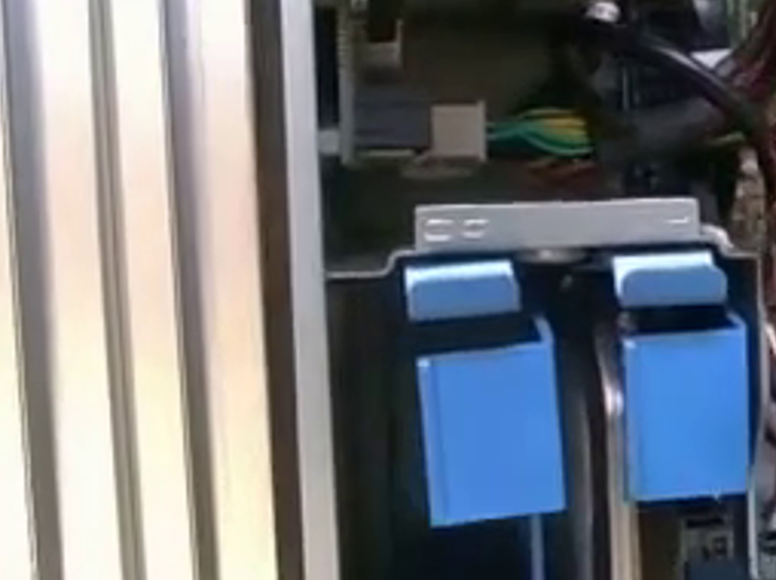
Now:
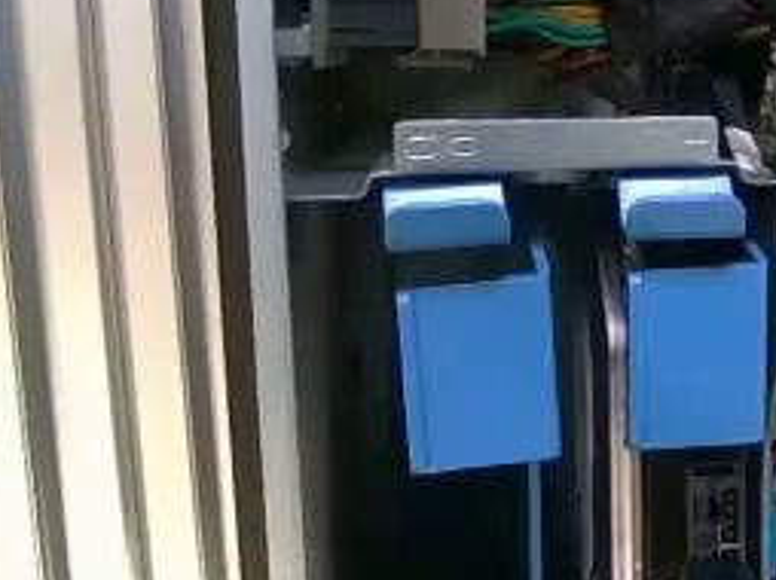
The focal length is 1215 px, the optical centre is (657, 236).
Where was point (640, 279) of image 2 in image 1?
[633, 344]
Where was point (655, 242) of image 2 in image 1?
[646, 309]
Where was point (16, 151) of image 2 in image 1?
[35, 271]
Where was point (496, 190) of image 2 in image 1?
[505, 266]
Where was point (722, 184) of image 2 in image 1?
[704, 258]
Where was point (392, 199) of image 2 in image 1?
[413, 276]
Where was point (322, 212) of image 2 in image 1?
[343, 295]
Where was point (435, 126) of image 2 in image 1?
[450, 210]
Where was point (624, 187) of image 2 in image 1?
[618, 262]
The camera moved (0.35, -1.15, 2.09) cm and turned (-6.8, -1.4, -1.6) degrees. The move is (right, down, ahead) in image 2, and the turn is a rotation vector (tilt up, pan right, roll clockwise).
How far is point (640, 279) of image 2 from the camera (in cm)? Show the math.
Same point in image 1: (633, 344)
Lens distortion: small
With the camera's turn undone = (633, 344) rotated by (6.8, 1.4, 1.6) degrees = (662, 199)
Parallax in y = 199 − 279 = -80 px
Pixels from centre = 199 − 236 = -37 px
Depth = (focal length × move down − pixels from centre × move ahead) / parallax = (1215 × (-1.15) − (-37) × 2.09) / (-80) = (-1397.25 − (-77.33)) / (-80) = -1319.92 / (-80) = 16.5 cm
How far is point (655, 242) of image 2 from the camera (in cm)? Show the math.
Same point in image 1: (646, 309)
Lens distortion: small
With the camera's turn undone = (646, 309) rotated by (6.8, 1.4, 1.6) degrees = (676, 165)
Parallax in y = 165 − 242 = -77 px
Pixels from centre = 165 − 236 = -71 px
Depth = (focal length × move down − pixels from centre × move ahead) / parallax = (1215 × (-1.15) − (-71) × 2.09) / (-77) = (-1397.25 − (-148.39)) / (-77) = -1248.86 / (-77) = 16.2 cm
